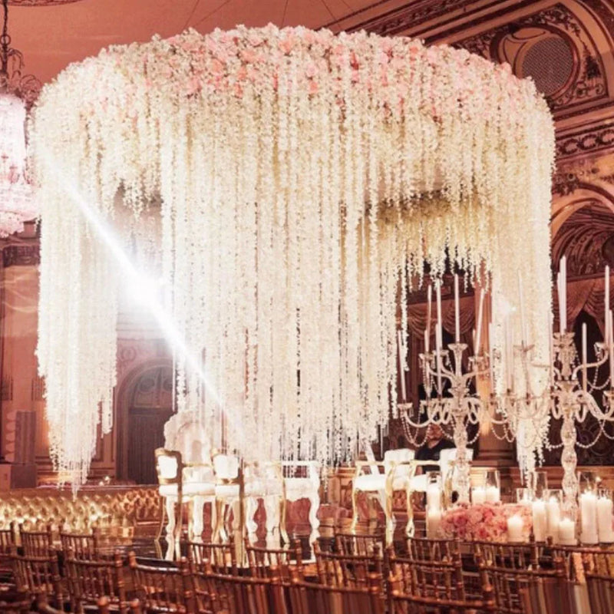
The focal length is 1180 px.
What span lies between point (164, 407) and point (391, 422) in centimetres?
367

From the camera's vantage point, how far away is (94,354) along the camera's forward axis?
8.73 m

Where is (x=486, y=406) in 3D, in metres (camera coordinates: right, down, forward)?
(1.19, 0.66, 7.80)

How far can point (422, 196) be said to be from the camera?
9.39 meters

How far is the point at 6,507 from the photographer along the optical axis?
11.6 m

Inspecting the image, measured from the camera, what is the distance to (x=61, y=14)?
11.6m

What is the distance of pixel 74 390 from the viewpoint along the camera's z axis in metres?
8.51

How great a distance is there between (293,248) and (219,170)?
68 cm

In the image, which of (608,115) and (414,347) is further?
(414,347)

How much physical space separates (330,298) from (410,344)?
836cm

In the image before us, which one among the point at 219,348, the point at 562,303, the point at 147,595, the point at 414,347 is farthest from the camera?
the point at 414,347

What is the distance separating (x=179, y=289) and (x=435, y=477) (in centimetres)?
233

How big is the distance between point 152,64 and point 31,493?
725 centimetres

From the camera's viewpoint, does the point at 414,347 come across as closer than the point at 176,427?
No

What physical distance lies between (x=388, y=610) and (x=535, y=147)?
177 inches

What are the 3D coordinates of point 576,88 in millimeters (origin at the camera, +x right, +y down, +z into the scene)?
(2424, -1962, 10578)

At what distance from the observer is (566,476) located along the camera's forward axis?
6.44m

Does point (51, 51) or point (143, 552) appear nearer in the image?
point (143, 552)

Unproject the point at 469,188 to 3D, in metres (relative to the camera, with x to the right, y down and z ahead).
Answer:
(1.15, -0.84, 8.37)

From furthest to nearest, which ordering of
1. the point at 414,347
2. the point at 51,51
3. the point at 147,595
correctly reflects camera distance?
1. the point at 414,347
2. the point at 51,51
3. the point at 147,595

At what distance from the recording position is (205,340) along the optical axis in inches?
307

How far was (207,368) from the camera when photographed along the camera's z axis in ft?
26.8

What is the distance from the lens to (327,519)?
39.3ft
